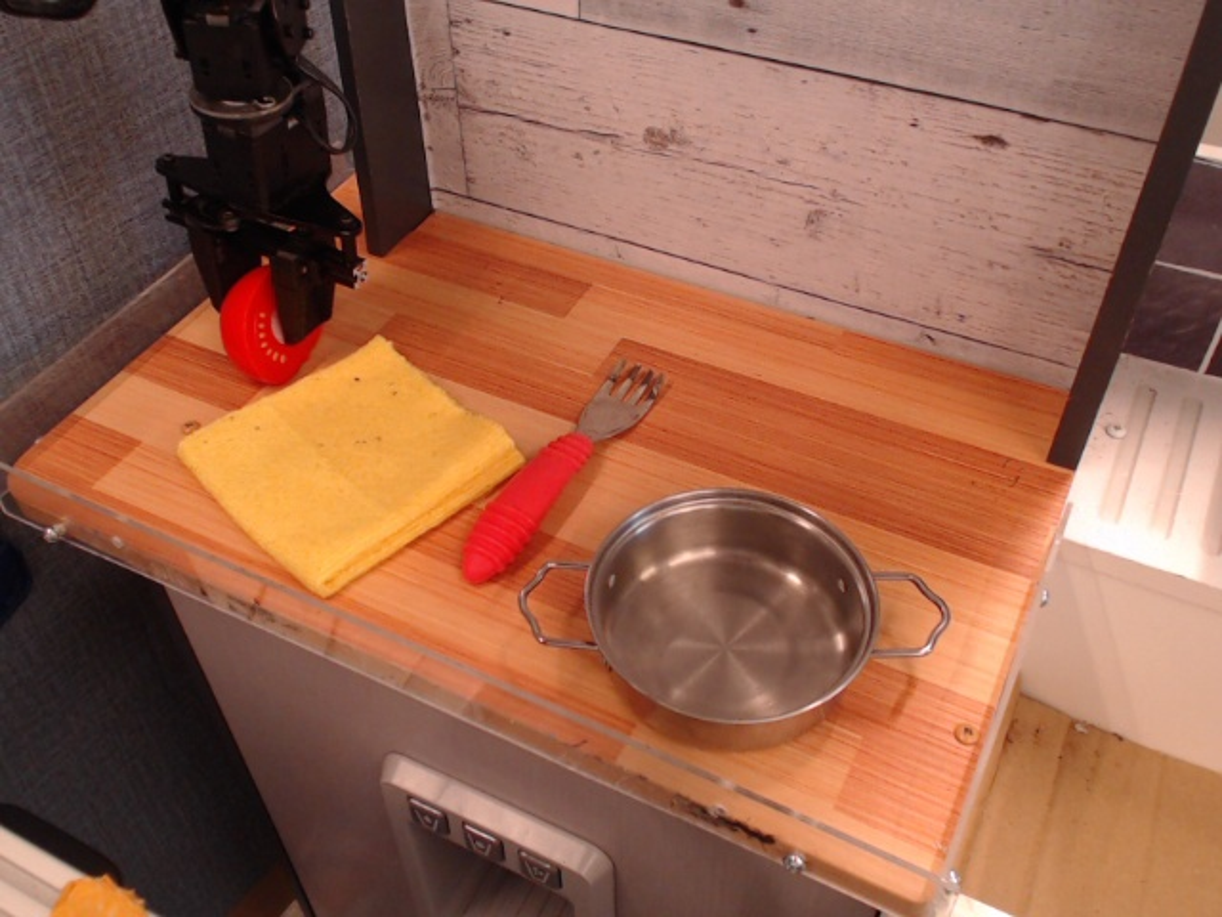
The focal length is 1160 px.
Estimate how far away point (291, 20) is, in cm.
44.8
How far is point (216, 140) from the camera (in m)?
0.468
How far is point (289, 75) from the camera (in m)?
0.479
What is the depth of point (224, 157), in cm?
47.2
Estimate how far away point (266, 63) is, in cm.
44.7
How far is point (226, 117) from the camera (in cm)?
44.8
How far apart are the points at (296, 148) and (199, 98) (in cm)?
4.4
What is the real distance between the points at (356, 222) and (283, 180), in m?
0.036
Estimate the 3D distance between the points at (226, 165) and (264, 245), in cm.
4.0
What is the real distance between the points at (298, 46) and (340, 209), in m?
0.065
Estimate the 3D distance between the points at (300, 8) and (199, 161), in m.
0.088
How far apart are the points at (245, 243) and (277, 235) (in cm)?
1.7
